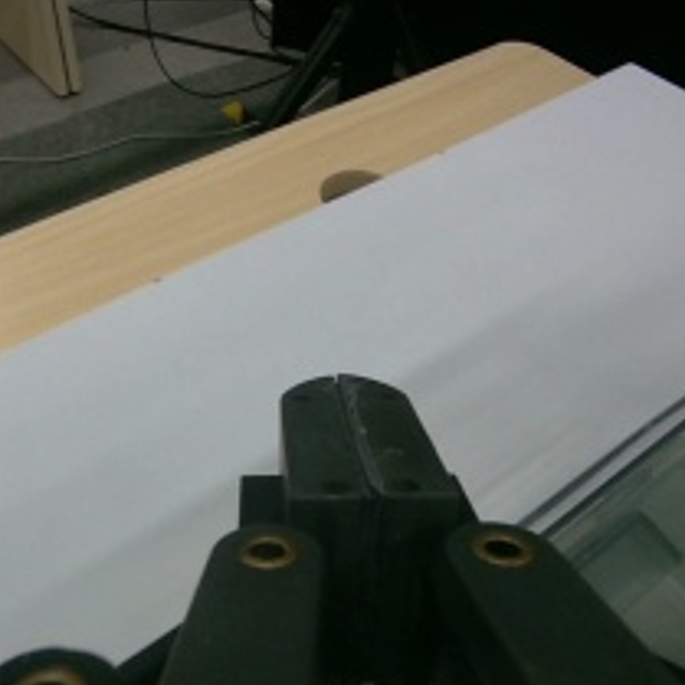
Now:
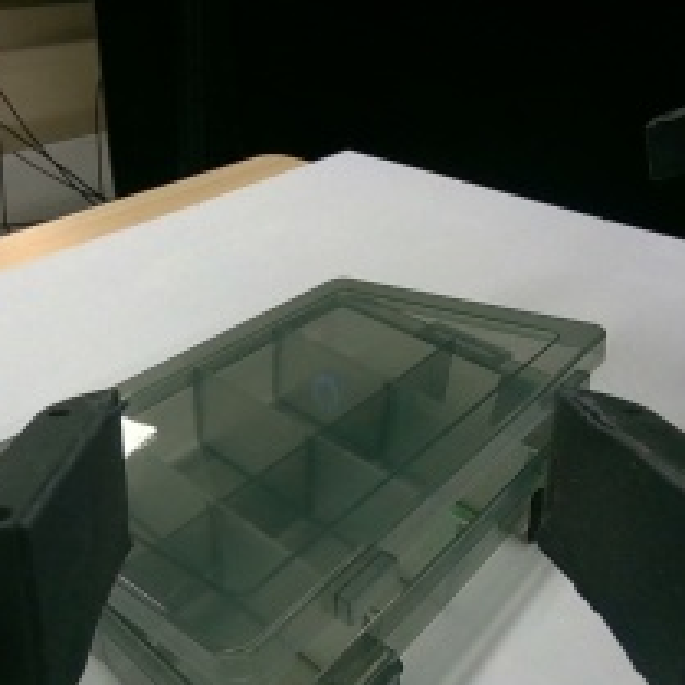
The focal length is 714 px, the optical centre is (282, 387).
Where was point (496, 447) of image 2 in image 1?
out of view
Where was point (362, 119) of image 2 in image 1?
out of view
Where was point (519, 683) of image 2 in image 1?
out of view
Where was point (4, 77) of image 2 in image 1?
out of view
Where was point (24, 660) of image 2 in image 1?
on the gripper
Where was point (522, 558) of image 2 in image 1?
out of view
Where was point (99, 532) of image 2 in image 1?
on the gripper
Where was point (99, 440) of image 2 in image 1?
on the gripper
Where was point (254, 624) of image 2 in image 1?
out of view
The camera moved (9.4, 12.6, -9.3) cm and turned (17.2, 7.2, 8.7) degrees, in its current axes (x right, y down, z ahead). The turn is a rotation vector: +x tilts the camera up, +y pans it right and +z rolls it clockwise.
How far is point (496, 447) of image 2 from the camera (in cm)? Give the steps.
Match in image 1: out of view, so can't triangulate
Depth ≈ 21.6 cm
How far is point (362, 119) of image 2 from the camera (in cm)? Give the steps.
Match in image 1: out of view, so can't triangulate
Depth ≈ 129.0 cm
